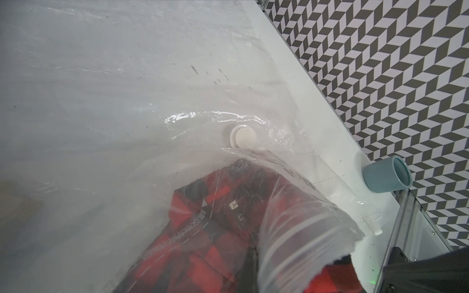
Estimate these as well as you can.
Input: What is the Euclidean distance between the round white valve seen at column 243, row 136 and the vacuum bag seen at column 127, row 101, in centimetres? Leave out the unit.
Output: 19.2
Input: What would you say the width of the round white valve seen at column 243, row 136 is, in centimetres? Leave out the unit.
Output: 5.5
